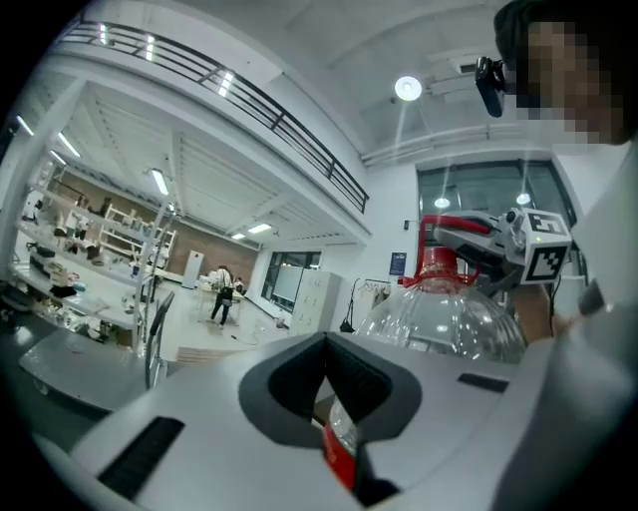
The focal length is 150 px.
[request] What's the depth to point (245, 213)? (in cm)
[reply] 370.8 cm
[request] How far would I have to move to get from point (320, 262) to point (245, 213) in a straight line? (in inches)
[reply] 97.2 in
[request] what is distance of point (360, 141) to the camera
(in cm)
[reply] 325.5 cm
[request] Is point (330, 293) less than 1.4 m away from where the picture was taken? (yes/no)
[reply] no
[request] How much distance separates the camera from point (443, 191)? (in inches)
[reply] 107.1 in
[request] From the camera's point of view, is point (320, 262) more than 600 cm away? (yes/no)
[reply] no
